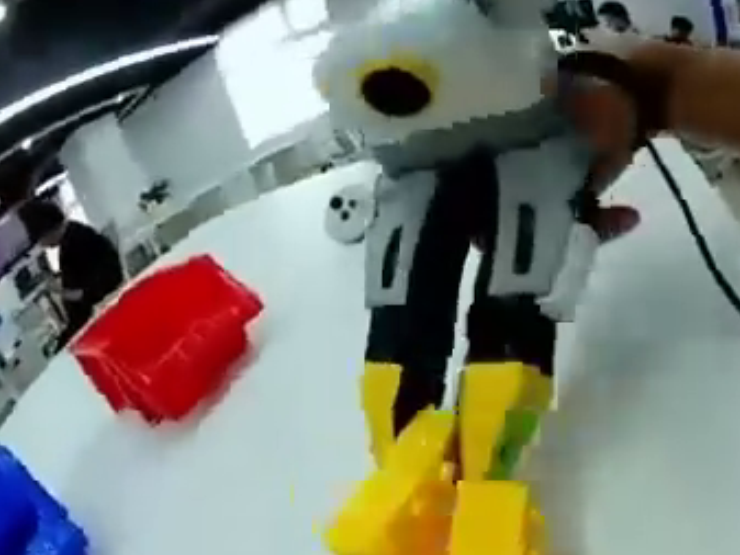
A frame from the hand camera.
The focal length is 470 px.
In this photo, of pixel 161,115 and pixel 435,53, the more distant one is pixel 161,115.
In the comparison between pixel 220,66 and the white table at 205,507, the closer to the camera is the white table at 205,507.
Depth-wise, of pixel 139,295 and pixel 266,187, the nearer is pixel 139,295.
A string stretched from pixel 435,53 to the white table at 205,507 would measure 22.6 cm.
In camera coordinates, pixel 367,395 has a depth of 16.5 cm.
